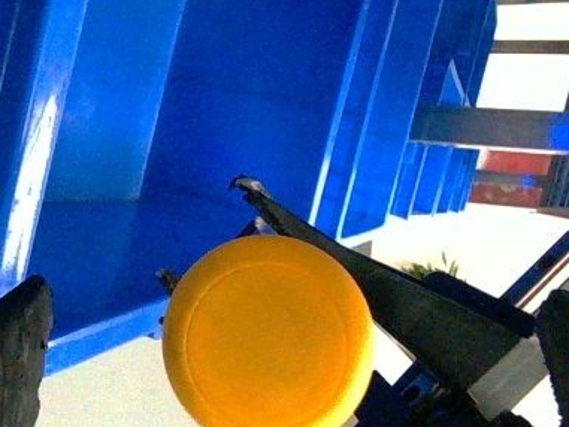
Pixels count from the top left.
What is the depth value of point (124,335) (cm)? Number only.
28.9
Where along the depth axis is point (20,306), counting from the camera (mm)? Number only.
88
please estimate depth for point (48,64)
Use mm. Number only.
183
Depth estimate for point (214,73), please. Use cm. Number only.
56.8
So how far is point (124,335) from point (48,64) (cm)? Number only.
15.1
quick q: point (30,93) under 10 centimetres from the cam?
No
